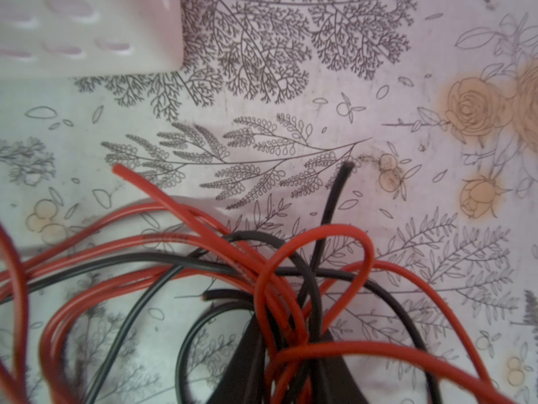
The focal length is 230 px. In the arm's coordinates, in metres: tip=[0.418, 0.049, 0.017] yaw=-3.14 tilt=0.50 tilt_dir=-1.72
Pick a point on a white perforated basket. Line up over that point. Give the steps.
White perforated basket: at (29, 38)
Spot straight below the gripper: (284, 325)
Offset right in the image ≈ -0.076 m
Offset up in the image ≈ 0.092 m
Image right, in the arm's axes = (cos(yaw), sin(yaw)) = (cos(-3.14), sin(-3.14)) = (-1.000, -0.002)
Image up, in the arm's axes = (-sin(yaw), cos(yaw)) = (0.002, -1.000)
Move = offset right × image right + offset up × image up = -0.076 × (-1.000, -0.002) + 0.092 × (0.002, -1.000) = (0.076, -0.092) m
Target = tip + move = (0.418, 0.049) + (0.076, -0.092) = (0.494, -0.043) m
Length of the move = √(0.076² + (-0.092)²) = 0.119 m
Already lined up (within 0.02 m)? 0.119 ≥ 0.02, so no
